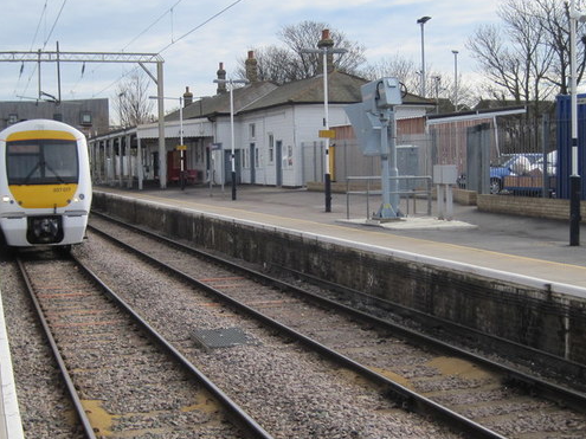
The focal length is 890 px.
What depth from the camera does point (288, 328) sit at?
10782 millimetres

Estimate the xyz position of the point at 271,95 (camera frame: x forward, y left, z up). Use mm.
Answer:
(50158, 1201, 7004)

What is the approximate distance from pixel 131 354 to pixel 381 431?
399 cm

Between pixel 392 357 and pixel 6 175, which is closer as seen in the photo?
pixel 392 357

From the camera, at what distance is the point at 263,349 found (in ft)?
32.9

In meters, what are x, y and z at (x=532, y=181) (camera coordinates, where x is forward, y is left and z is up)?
(22.63, -6.11, 0.97)

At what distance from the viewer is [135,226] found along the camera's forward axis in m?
30.0

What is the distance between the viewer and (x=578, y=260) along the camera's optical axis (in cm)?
1341

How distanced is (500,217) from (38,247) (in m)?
11.2

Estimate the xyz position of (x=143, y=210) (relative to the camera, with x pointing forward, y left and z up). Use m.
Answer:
(30.40, 5.10, 0.32)

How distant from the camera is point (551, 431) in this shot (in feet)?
22.8

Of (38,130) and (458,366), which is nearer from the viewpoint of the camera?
(458,366)

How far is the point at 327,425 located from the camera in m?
7.08

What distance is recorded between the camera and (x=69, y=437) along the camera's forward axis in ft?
23.0

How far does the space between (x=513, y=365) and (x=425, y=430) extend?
257 centimetres

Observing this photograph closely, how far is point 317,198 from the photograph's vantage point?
33671 mm

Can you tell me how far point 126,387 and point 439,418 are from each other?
122 inches

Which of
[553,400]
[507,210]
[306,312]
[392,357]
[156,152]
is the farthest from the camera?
[156,152]

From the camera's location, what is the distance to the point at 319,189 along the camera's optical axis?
37.5 m

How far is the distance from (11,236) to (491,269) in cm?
1143

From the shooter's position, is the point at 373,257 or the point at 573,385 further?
the point at 373,257

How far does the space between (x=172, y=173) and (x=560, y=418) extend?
169 ft

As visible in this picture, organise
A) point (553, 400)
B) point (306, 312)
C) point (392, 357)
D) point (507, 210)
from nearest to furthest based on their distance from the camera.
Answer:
point (553, 400) < point (392, 357) < point (306, 312) < point (507, 210)
